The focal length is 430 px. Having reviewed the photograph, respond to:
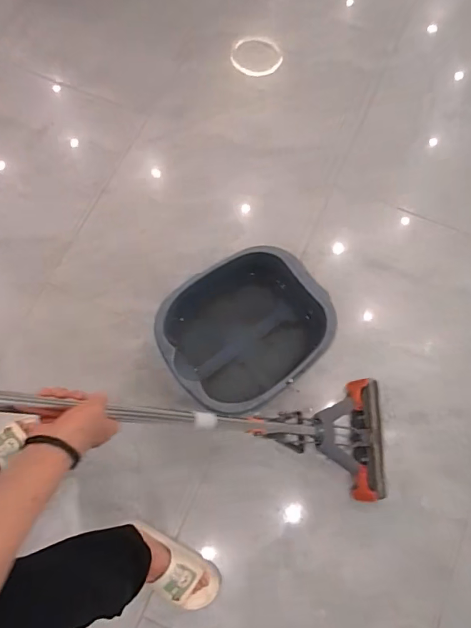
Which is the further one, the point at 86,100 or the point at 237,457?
the point at 86,100

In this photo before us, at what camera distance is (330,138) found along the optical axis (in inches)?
49.97

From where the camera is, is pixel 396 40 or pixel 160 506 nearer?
pixel 160 506

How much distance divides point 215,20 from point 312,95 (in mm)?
493

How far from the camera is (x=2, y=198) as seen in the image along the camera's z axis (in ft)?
4.180

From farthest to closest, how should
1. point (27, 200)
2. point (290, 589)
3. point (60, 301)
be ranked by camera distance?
point (27, 200), point (60, 301), point (290, 589)

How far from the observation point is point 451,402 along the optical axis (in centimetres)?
103.6

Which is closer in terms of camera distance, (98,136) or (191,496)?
(191,496)

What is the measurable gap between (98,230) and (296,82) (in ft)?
2.430

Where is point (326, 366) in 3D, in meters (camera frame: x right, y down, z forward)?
(0.227, 0.133, 1.070)

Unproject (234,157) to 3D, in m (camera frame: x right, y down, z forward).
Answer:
(-0.002, -0.450, 1.277)

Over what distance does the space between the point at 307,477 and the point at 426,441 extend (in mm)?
294

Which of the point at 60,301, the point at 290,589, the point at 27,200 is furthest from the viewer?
the point at 27,200

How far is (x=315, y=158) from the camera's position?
4.157ft

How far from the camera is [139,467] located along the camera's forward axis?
0.999 m

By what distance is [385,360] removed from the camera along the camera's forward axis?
3.561ft

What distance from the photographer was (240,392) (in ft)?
3.334

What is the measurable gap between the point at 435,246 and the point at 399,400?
1.507 ft

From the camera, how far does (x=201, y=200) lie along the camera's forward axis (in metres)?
1.233

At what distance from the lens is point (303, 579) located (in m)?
0.932

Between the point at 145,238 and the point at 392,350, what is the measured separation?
0.726 metres

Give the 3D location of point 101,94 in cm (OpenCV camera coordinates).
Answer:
(-40.4, -66.6, 135.8)

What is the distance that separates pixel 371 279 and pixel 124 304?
662mm
